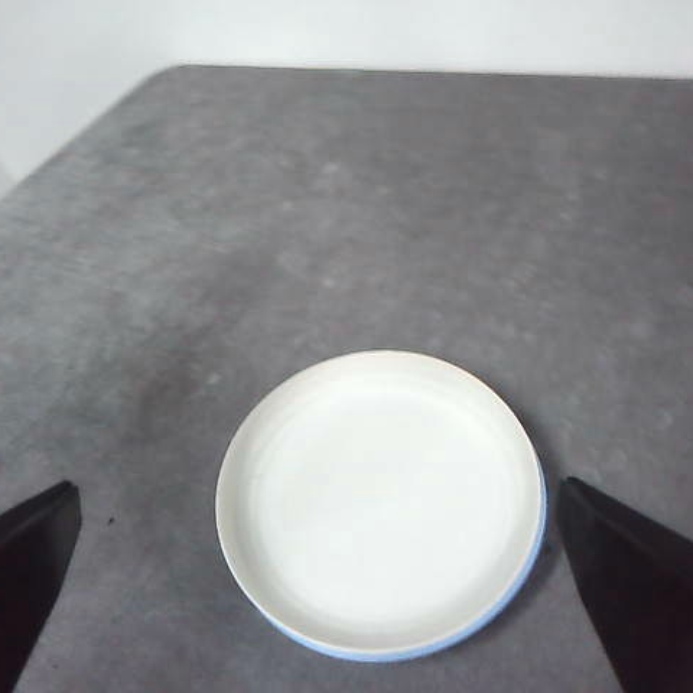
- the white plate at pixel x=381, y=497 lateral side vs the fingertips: Right.
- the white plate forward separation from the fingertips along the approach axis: 25.9 cm.
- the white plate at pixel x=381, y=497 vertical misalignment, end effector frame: Down by 17.7 cm.
